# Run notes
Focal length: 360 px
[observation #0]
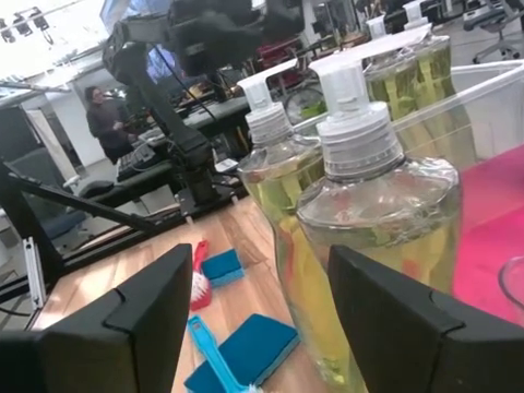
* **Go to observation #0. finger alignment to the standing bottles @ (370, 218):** Right 41 mm and up 3 mm
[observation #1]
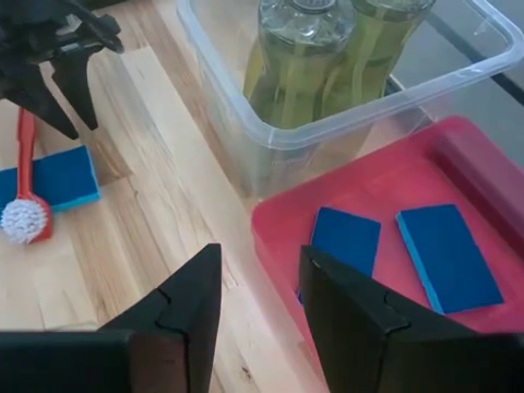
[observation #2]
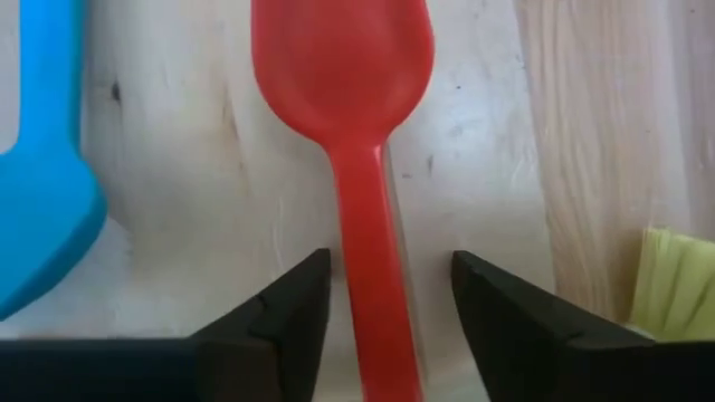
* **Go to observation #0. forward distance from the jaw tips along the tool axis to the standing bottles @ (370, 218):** 23 mm
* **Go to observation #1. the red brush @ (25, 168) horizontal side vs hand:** Left
